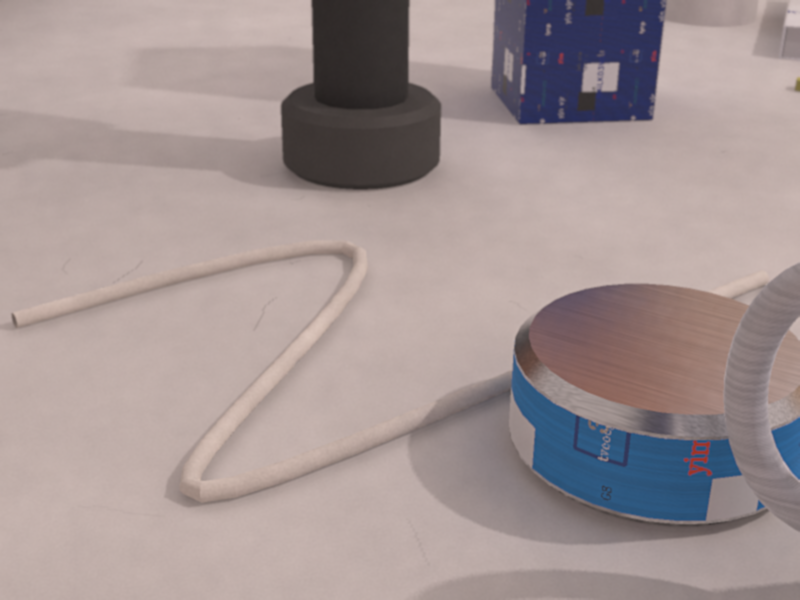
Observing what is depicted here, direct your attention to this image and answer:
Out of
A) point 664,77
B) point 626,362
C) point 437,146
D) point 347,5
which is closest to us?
point 626,362

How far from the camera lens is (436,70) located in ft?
2.346

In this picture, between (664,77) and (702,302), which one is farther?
(664,77)

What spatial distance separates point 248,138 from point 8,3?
1.372 ft

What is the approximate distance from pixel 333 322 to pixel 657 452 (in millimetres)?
151

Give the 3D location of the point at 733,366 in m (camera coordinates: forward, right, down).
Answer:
(0.250, 0.076, 0.015)

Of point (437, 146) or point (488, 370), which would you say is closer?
point (488, 370)

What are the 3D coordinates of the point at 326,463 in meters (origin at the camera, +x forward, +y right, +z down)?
(0.314, -0.021, 0.047)

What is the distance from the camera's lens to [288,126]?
0.520 meters

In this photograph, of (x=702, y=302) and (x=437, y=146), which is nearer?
(x=702, y=302)

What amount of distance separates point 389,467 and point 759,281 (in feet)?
0.604

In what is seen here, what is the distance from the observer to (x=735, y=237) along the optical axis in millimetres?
470

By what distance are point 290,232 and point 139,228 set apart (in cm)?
6.5

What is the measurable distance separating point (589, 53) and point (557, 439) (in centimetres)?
35.3

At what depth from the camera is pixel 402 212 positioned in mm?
493

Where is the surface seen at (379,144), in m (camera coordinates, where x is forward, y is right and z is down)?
(0.505, -0.009, -0.071)

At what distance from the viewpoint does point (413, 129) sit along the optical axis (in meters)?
0.510

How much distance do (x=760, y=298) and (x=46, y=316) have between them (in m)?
0.256

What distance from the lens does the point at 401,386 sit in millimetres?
357

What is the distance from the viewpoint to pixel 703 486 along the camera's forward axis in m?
0.282

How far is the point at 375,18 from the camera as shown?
49.6cm

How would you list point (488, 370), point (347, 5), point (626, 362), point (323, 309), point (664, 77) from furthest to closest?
point (664, 77)
point (347, 5)
point (323, 309)
point (488, 370)
point (626, 362)

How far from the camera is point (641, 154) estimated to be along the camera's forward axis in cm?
56.7
